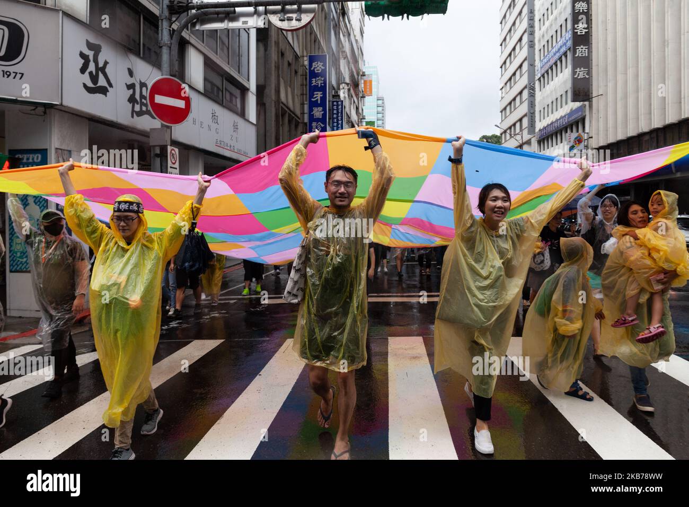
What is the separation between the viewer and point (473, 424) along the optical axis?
149 inches

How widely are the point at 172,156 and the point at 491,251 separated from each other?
660 centimetres

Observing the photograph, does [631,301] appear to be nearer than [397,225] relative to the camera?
Yes

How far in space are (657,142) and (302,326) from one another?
28730 millimetres

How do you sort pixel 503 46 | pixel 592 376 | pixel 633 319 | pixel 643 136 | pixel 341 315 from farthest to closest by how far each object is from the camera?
pixel 503 46, pixel 643 136, pixel 592 376, pixel 633 319, pixel 341 315

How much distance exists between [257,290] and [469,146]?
26.9 feet

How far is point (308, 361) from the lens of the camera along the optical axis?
3.27 meters

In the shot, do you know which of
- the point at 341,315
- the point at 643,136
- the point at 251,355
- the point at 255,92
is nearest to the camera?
the point at 341,315

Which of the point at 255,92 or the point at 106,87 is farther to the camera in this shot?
the point at 255,92

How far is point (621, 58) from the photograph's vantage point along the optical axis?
28.3 meters

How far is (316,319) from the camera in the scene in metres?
3.25

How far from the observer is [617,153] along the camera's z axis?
3066cm

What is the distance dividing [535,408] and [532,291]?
3710 mm

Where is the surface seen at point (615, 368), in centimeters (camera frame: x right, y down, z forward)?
(313, 133, 524)

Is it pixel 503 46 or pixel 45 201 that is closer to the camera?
pixel 45 201

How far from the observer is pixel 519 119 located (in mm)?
56438

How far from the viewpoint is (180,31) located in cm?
848

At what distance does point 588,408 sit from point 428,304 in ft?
17.9

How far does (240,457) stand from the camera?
10.7ft

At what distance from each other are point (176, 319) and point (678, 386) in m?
7.61

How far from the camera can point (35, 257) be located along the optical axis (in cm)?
479

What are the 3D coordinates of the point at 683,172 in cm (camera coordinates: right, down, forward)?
(1681, -403, 2245)

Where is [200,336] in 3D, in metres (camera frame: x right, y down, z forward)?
(-2.28, 1.31, 7.18)
